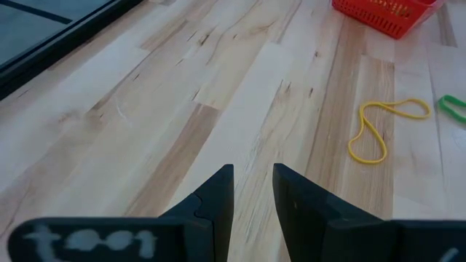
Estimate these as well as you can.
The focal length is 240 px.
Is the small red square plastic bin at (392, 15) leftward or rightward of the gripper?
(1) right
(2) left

1

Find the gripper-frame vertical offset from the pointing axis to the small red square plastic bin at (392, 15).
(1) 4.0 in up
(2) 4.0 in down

1

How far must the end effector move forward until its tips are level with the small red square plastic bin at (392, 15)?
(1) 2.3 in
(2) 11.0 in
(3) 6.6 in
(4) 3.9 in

2

